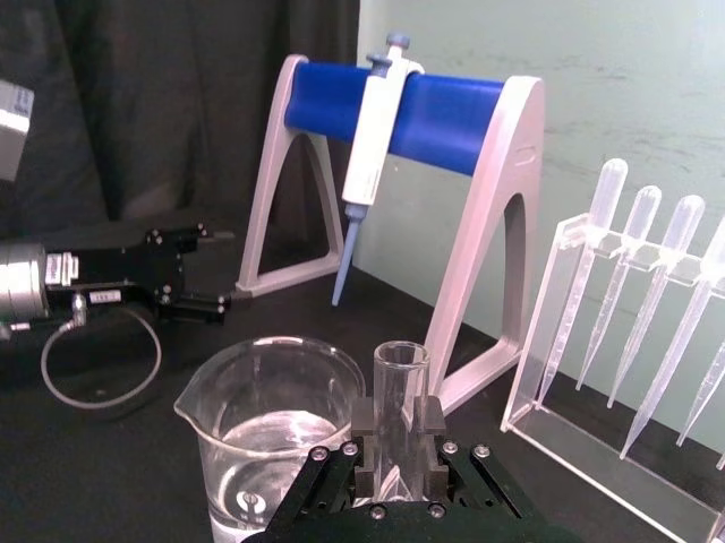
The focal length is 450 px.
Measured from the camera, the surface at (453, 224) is 86.5 centimetres away.
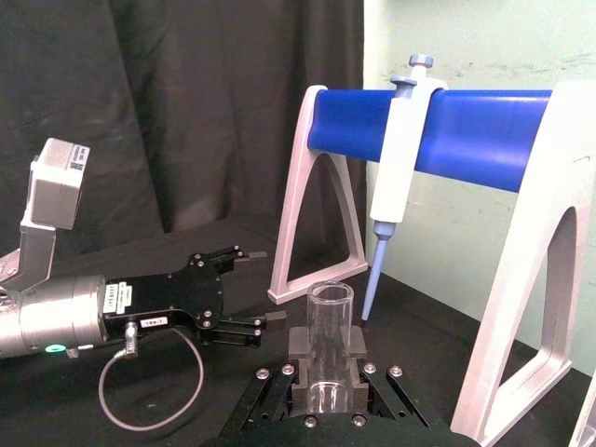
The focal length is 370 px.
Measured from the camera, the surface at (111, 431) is 32.9 centimetres away.
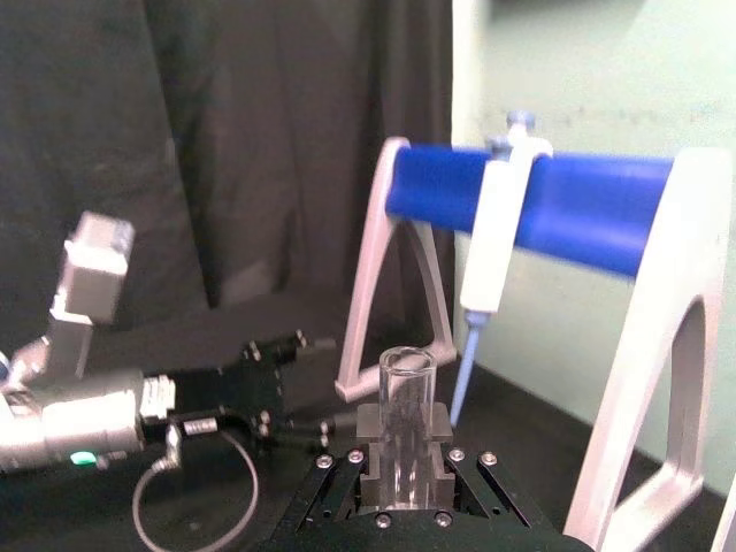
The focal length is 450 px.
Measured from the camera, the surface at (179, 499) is 38.2 centimetres away.
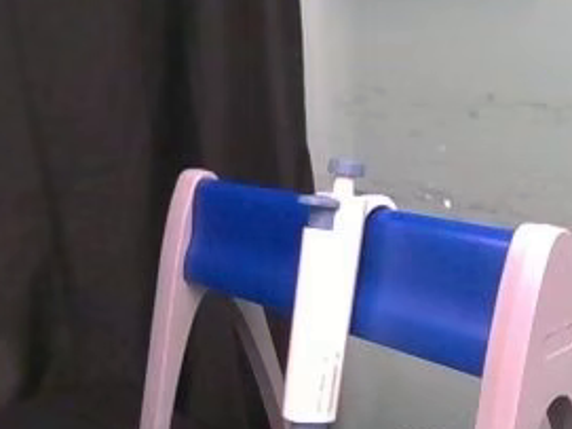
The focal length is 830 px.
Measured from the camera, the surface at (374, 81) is 94.2 centimetres away.
